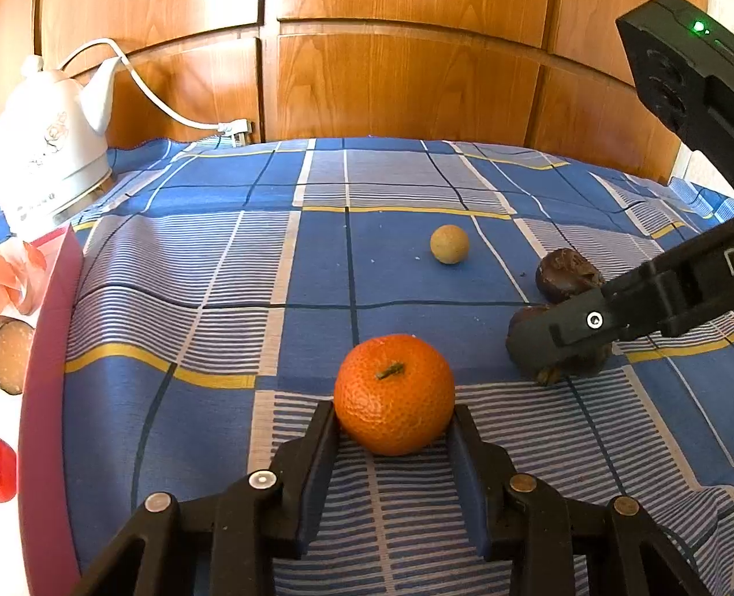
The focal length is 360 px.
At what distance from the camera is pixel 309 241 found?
22.1 cm

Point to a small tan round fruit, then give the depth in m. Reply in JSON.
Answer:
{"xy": [450, 244], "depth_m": 0.201}

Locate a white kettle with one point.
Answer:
(41, 149)

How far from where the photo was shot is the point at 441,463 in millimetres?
109

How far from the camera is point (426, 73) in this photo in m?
0.403

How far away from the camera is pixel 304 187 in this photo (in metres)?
0.286

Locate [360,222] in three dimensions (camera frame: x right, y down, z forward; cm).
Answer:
(-0.5, -5.2, 24.2)

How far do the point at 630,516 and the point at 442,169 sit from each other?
13.50 inches

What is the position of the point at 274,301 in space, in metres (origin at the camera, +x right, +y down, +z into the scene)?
(-0.046, 0.002, 0.174)

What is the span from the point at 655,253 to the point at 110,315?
421mm

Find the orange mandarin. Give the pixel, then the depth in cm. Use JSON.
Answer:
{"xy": [394, 393], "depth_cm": 9.7}

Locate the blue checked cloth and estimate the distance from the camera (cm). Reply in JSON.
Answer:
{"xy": [301, 277], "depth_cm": 19.1}

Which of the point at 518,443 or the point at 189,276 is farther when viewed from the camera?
the point at 189,276

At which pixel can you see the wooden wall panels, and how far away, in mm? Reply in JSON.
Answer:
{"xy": [394, 34], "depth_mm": 367}

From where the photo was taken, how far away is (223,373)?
0.136 meters

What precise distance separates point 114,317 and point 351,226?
6.26 inches

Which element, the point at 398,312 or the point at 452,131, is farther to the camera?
the point at 452,131

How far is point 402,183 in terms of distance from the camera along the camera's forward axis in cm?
30.3

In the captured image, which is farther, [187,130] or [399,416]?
[187,130]

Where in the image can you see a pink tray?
[48,335]

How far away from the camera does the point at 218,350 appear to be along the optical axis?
14.5cm

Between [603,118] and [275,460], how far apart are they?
650 millimetres

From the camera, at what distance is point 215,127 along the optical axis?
1.209ft
